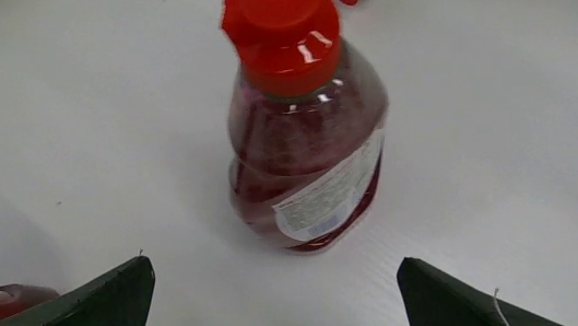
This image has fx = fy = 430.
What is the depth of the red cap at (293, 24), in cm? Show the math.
Actual size ≈ 2.8 cm
Edge pixels: (238, 52), (334, 4)
Size in the image = √((334 - 238)² + (52 - 4)²) = 107 px
Distance = focal length × actual size / size in the image = 430 × 2.8 / 107 = 11.3 cm
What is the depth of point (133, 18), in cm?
35.0
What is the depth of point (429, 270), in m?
0.128
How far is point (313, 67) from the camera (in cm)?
11.4
